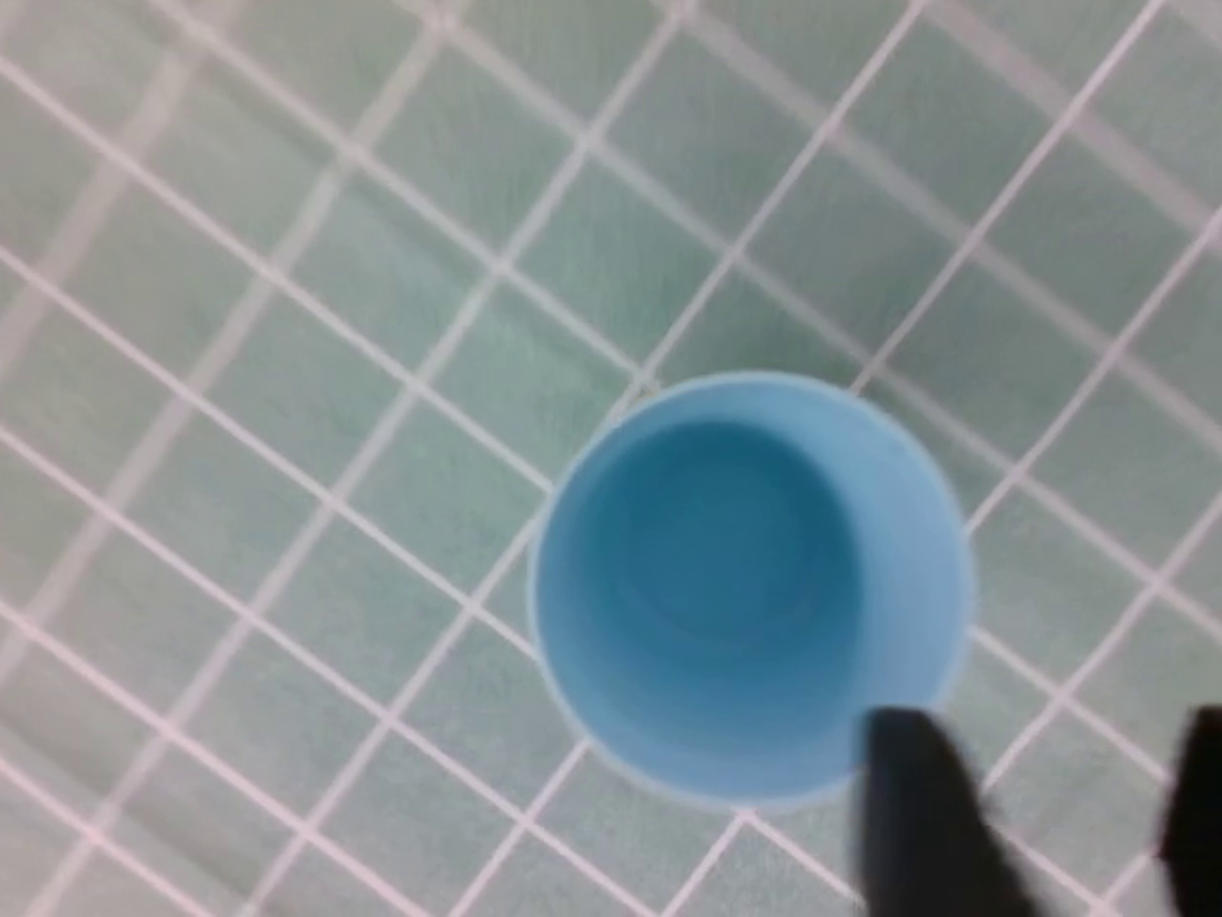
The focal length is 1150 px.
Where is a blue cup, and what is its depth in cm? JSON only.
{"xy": [751, 581], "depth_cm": 31.3}
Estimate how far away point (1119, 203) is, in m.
0.306
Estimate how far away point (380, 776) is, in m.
0.331
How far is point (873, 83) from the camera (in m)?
0.304
